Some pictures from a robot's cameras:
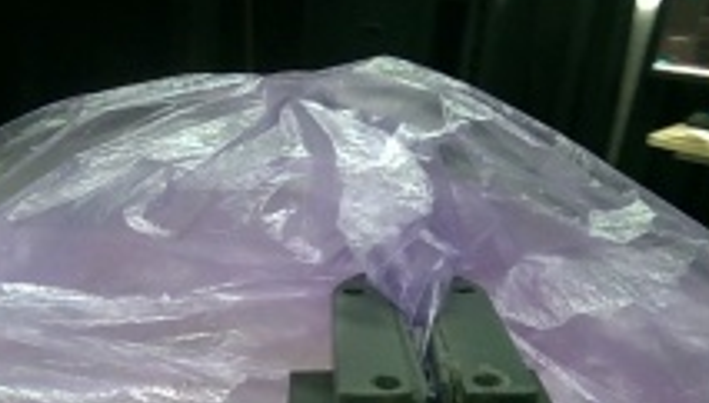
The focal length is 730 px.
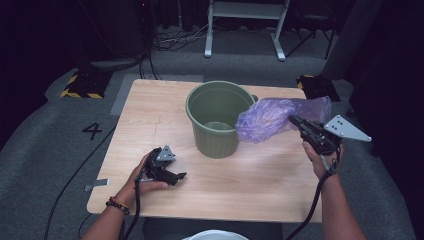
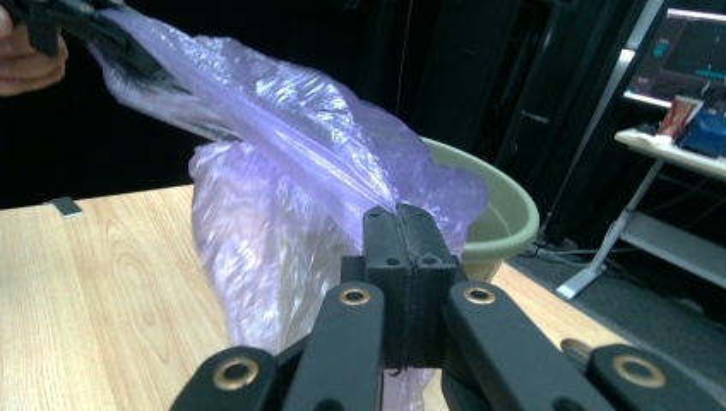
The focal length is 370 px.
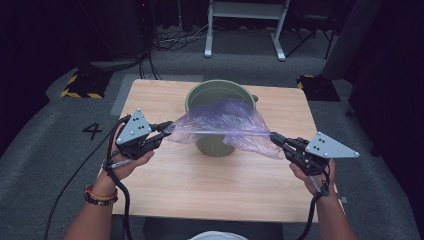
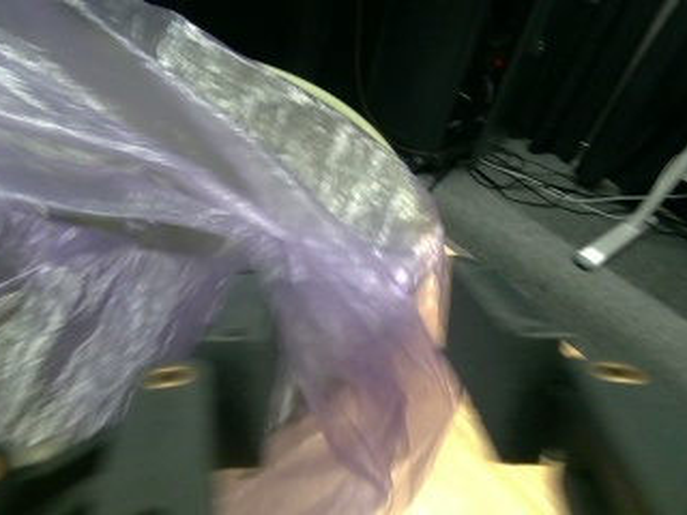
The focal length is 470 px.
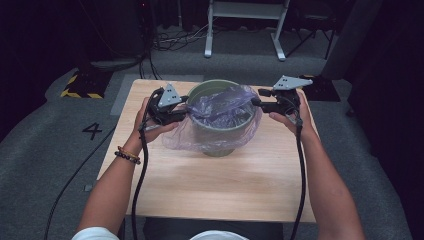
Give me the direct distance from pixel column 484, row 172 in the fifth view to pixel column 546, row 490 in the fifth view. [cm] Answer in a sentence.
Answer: From pixel column 484, row 172 in the fifth view to pixel column 546, row 490 in the fifth view it is 170.0 cm.
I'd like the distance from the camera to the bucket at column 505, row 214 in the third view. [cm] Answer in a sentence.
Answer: Measured from the camera, the bucket at column 505, row 214 in the third view is 31.9 cm away.
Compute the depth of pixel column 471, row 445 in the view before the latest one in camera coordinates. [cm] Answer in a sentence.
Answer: The depth of pixel column 471, row 445 in the view before the latest one is 32.3 cm.
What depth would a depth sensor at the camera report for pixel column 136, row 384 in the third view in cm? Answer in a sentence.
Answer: Looking through the camera, pixel column 136, row 384 in the third view is about 30.4 cm away.
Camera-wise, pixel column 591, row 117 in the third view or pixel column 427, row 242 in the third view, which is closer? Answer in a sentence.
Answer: Of pixel column 591, row 117 in the third view and pixel column 427, row 242 in the third view, the camera is closer to pixel column 427, row 242 in the third view.
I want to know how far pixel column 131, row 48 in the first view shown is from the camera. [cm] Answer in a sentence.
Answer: The photo places pixel column 131, row 48 in the first view shown at a depth of 158.0 cm.
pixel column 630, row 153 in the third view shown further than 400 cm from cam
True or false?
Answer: False
